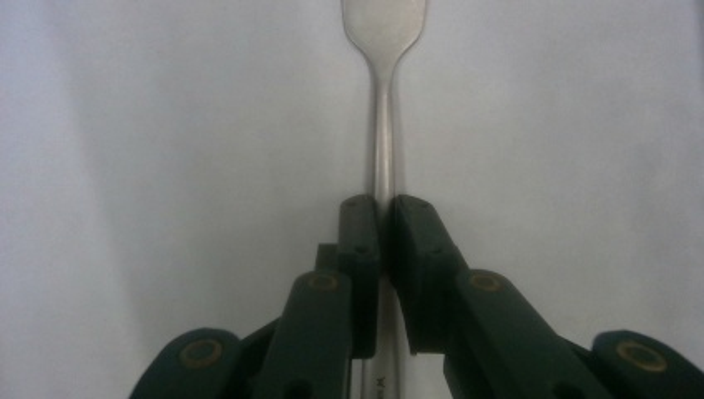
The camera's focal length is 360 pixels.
point-to-point distance pixel (562, 145)–the fork at (382, 100) - 5.5 cm
the fork at (382, 100) depth - 10.5 cm
pixel (464, 211) distance from viewpoint - 10.9 cm
